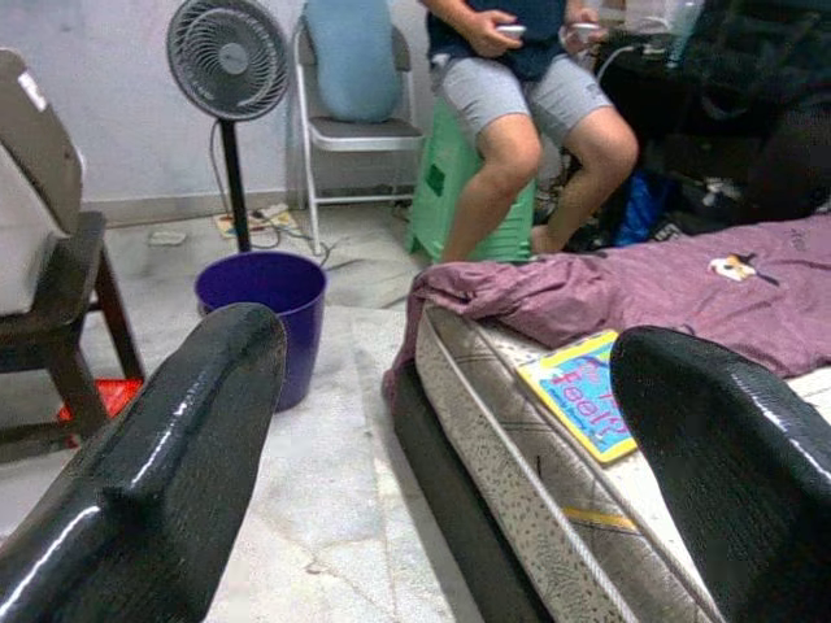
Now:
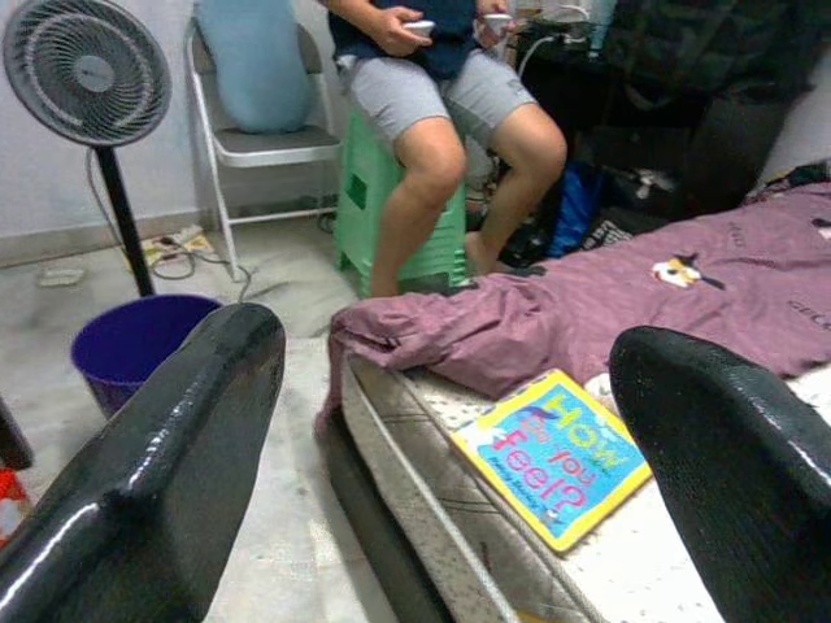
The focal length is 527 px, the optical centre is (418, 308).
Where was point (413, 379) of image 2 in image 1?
[485, 327]
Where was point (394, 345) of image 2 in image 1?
[471, 298]
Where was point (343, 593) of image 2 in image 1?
[401, 518]
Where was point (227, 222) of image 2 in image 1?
[314, 201]
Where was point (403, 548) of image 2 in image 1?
[461, 475]
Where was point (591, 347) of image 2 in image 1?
[644, 318]
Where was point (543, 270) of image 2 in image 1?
[605, 254]
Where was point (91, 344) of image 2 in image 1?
[210, 282]
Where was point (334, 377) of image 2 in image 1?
[410, 331]
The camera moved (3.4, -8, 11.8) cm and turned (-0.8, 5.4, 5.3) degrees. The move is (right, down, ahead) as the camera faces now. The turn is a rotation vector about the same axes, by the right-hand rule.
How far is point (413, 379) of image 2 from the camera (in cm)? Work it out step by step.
Same point in image 1: (485, 327)
Lens distortion: small
Without the rotation = (485, 327) rotated by (0.8, -5.4, -5.3) degrees = (436, 316)
Disparity in y = 316 − 379 = -63 px
Pixels from centre = 316 − 308 = 8 px
Depth = (focal length × move down − pixels from centre × move ahead) ÷ disparity = (527 × (-8) − 8 × 11.8) ÷ (-63) = (-4216 − 94.4) ÷ (-63) = -4310.4 ÷ (-63) = 68.4 cm
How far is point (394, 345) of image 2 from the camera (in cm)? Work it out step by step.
Same point in image 1: (471, 298)
Lens distortion: small
Without the rotation = (471, 298) rotated by (0.8, -5.4, -5.3) degrees = (420, 288)
Disparity in y = 288 − 345 = -57 px
Pixels from centre = 288 − 308 = -20 px
Depth = (focal length × move down − pixels from centre × move ahead) ÷ disparity = (527 × (-8) − (-20) × 11.8) ÷ (-57) = (-4216 − (-236)) ÷ (-57) = -3980 ÷ (-57) = 69.8 cm
